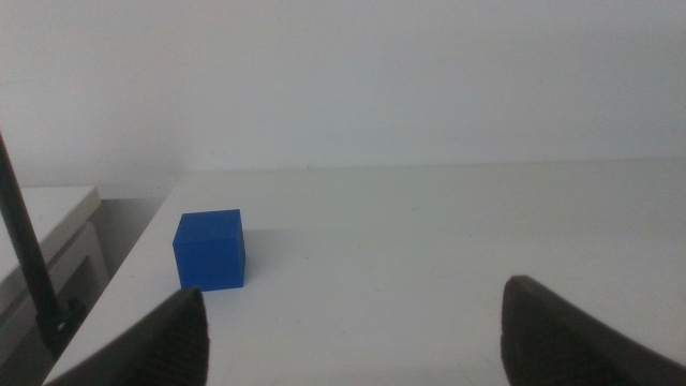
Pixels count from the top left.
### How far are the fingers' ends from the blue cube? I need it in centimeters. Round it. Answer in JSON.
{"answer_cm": 31}

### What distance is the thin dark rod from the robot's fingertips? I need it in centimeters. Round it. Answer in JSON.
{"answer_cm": 42}

